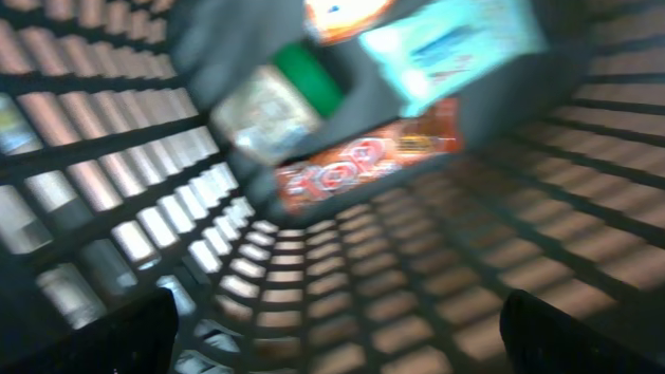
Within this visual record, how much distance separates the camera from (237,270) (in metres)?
0.246

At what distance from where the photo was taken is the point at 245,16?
298 millimetres

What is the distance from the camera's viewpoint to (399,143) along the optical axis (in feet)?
1.031

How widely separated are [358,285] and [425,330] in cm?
6.0

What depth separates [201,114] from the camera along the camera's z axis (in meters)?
0.310

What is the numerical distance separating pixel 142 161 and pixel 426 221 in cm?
19.7

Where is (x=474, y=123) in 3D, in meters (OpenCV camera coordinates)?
(0.134, -0.061, 0.323)

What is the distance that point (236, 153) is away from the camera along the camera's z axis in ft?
1.061

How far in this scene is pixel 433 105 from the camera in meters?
0.311

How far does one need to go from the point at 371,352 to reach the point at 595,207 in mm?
151

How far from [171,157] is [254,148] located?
0.058 m

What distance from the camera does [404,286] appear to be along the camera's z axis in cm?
20.7

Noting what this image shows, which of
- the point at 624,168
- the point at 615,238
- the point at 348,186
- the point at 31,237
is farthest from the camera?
the point at 348,186

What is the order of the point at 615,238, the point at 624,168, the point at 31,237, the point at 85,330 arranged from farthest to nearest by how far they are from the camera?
the point at 624,168
the point at 615,238
the point at 31,237
the point at 85,330

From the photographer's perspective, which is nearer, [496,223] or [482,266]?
[482,266]

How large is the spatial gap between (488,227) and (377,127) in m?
0.145

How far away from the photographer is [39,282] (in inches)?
4.85

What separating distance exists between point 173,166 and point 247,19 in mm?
149

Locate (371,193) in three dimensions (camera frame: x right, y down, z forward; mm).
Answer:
(37, 7, 329)

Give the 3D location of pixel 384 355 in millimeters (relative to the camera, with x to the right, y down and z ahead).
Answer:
(26, 84, 170)

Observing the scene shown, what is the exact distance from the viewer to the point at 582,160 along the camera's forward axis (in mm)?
236

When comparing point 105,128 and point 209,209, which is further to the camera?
point 209,209
